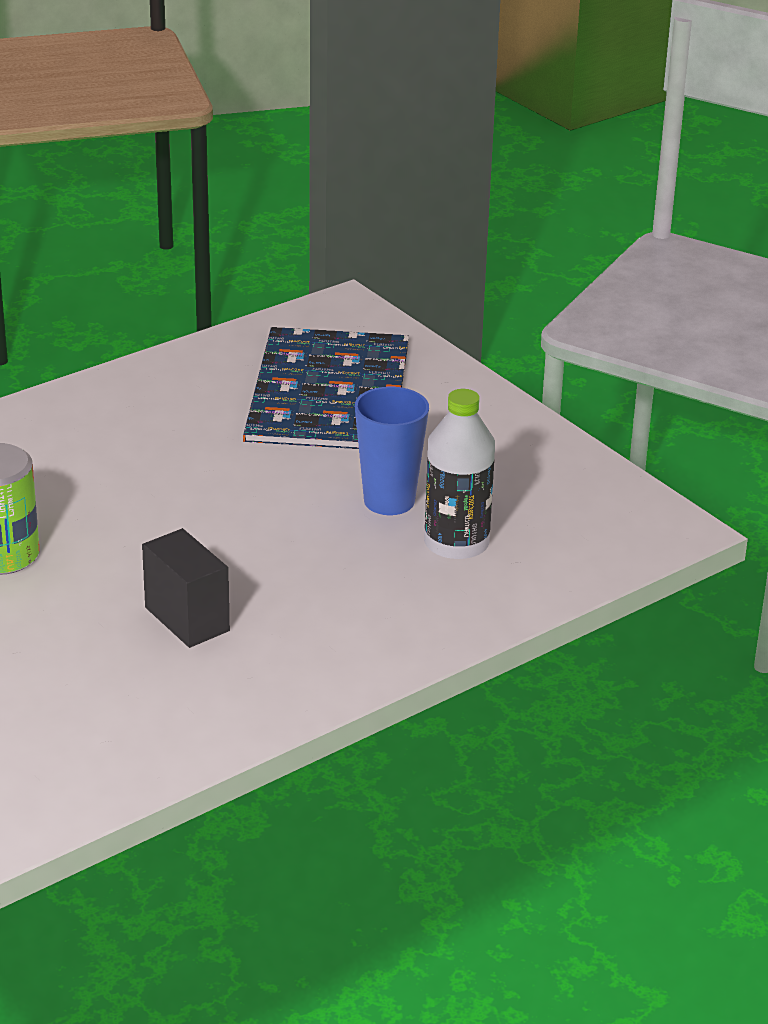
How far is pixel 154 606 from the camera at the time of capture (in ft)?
6.792

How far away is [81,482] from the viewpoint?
7.432 ft

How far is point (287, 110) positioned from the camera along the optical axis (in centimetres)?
496.3

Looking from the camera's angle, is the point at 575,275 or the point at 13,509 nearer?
the point at 13,509

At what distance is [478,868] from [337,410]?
0.832 m

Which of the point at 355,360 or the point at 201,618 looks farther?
the point at 355,360

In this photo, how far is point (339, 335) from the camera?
251.0 cm

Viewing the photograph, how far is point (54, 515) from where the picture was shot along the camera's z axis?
2215mm

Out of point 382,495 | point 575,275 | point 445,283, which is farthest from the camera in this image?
point 575,275

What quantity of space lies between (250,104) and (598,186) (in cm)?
83.6

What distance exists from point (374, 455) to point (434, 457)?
0.089 metres

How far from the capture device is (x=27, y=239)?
441.4 cm

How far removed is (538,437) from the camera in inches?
92.79

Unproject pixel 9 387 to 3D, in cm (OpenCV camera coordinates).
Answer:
(-67.2, -22.3, 393.8)

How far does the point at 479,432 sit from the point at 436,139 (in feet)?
5.484

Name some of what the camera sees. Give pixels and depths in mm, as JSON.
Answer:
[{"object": "book", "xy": [320, 384], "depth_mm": 2419}, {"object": "box", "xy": [186, 587], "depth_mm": 2000}]

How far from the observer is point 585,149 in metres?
4.825

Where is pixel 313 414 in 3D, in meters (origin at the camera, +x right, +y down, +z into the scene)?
(-0.076, -0.105, 2.367)
